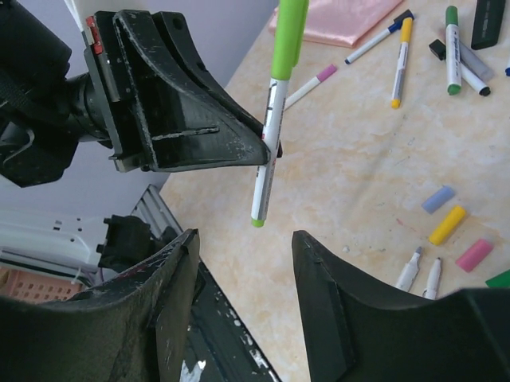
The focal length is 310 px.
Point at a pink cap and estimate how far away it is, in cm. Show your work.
Position in the image: (479, 251)
Edge pixels: (461, 268), (487, 242)
Span in the image = √((487 − 461)² + (268 − 242)²) = 37 px
Actual span ≈ 3.1 cm
Depth = focal length × actual span / span in the image = 310 × 3.1 / 37 = 26.0 cm
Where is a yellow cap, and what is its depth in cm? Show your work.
Position in the image: (454, 218)
Edge pixels: (433, 243), (462, 207)
Span in the image = √((462 − 433)² + (243 − 207)²) = 46 px
Actual span ≈ 4.2 cm
Depth = focal length × actual span / span in the image = 310 × 4.2 / 46 = 28.3 cm
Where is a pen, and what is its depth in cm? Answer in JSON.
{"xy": [408, 21], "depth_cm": 41.9}
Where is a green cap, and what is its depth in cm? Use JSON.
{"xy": [452, 15], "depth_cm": 36.2}
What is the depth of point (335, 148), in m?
0.435
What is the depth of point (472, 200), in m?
0.292
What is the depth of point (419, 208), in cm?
32.2
